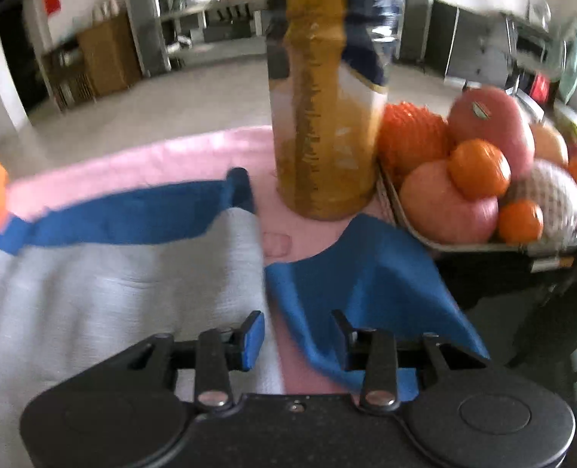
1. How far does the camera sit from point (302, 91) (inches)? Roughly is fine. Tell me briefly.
From the lens, point (302, 91) is about 6 inches away.
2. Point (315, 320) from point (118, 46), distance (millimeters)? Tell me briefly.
distance from point (315, 320) to point (118, 46) is roughly 2159 millimeters
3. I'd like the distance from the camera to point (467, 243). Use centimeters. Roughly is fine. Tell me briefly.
From the viewpoint of this photo, point (467, 243) is 17 centimeters away.
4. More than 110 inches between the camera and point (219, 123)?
no
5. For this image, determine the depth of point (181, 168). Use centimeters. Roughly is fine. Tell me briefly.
Seen from the camera, point (181, 168) lies at a depth of 30 centimeters.
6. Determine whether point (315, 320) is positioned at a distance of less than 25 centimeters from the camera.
yes
